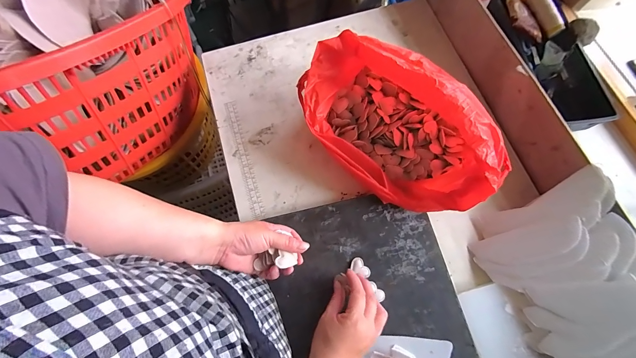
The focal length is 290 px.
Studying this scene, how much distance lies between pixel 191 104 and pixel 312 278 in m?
0.536

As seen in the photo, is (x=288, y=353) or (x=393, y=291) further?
(x=393, y=291)

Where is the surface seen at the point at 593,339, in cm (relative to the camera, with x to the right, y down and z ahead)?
(37.4, 21.9, 39.2)

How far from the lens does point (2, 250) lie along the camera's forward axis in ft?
0.556

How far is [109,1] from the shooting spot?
0.617m

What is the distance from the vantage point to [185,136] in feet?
2.434

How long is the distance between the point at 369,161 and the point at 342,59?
0.171 m

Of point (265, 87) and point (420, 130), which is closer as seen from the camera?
point (420, 130)

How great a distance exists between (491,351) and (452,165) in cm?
29.0

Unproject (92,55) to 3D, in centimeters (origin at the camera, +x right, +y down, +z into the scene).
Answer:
(-34.1, -18.8, 43.7)

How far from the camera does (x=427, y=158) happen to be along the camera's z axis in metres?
0.504

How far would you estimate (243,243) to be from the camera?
1.258ft

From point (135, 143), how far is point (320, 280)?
18.96 inches

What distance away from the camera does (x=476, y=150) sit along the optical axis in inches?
15.38

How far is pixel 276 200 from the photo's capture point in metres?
0.539

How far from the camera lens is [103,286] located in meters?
0.185

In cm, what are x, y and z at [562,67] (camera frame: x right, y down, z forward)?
(48.8, -22.3, 57.5)

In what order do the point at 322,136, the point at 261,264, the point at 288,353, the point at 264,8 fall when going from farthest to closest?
the point at 264,8 > the point at 322,136 > the point at 261,264 > the point at 288,353

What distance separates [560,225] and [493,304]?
15.8cm

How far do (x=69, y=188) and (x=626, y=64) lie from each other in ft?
3.143

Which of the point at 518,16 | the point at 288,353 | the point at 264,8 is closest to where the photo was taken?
the point at 288,353

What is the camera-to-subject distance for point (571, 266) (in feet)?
1.368

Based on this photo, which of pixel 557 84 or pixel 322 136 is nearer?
pixel 322 136
